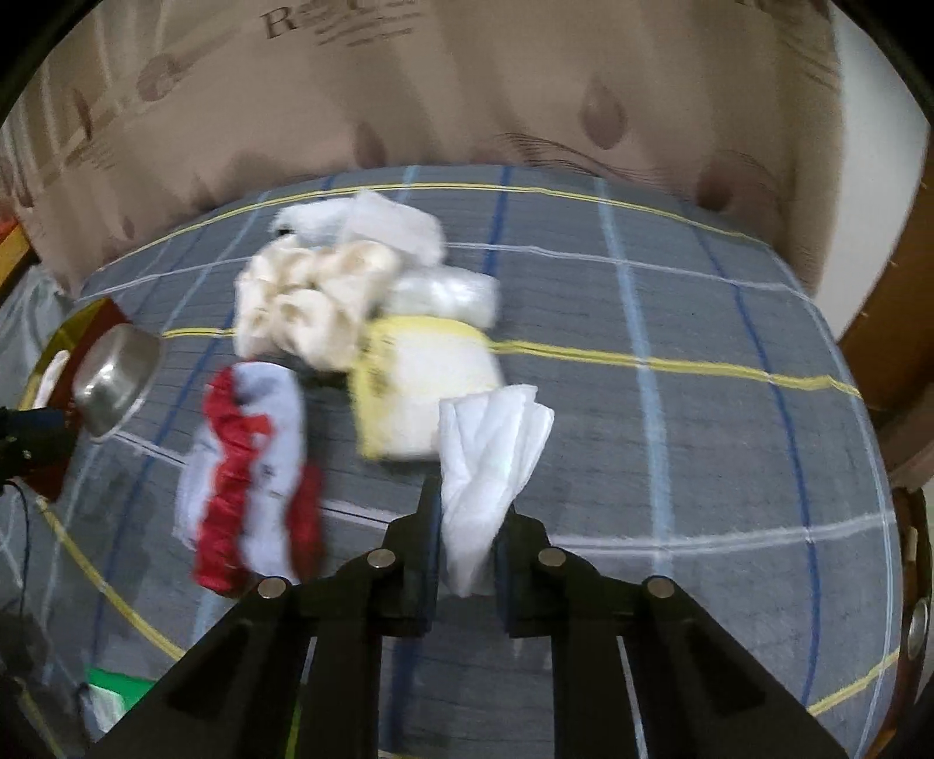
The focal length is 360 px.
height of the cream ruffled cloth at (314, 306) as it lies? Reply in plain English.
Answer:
The cream ruffled cloth at (314, 306) rises 6.8 cm from the table.
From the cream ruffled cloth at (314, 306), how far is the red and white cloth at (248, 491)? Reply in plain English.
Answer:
Straight-line distance, the cream ruffled cloth at (314, 306) to the red and white cloth at (248, 491): 9.1 cm.
